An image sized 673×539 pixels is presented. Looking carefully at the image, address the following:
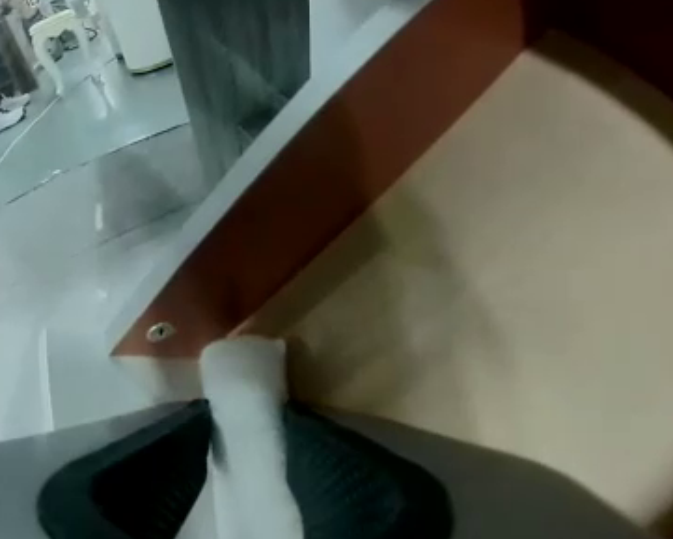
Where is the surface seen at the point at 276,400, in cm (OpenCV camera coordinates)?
(-2.1, 5.0, 10.0)

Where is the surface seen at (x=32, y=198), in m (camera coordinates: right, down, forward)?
(-0.757, -0.191, 0.433)

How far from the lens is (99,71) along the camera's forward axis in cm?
97.8

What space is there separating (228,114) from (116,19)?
90.4 centimetres

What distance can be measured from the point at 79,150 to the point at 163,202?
0.305 metres

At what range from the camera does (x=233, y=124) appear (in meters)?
0.617

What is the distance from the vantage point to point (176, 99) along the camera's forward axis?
2.336 feet

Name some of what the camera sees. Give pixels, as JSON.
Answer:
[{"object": "open desk drawer", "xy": [578, 245]}]

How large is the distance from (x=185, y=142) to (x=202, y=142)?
0.218 feet

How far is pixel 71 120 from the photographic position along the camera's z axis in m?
0.652

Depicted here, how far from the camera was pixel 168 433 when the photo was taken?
6.6 centimetres

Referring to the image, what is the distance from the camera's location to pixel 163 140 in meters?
0.597

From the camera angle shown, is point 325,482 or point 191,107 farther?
point 191,107

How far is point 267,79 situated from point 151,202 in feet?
1.577

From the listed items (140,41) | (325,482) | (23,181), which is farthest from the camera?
(140,41)

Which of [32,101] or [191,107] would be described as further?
[32,101]

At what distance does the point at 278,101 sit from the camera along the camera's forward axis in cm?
61.4

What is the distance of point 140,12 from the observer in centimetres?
71.5
